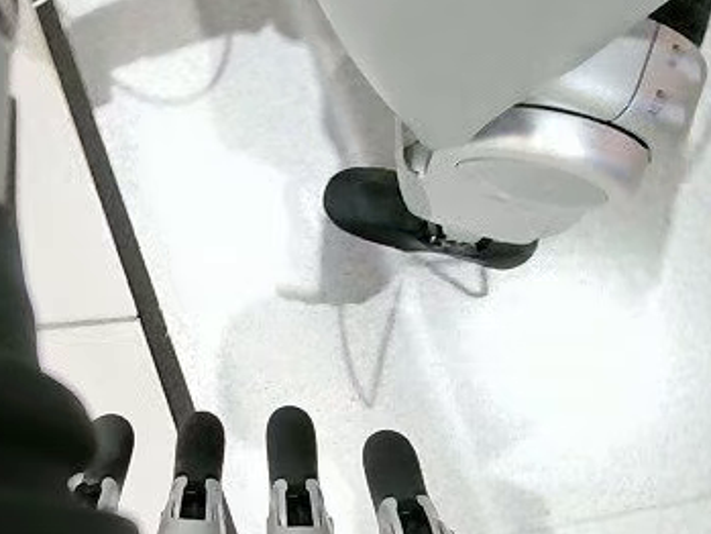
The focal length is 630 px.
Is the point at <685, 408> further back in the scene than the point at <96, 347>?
Yes
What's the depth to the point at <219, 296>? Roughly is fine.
65 cm
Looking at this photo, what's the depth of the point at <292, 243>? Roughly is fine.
64 cm
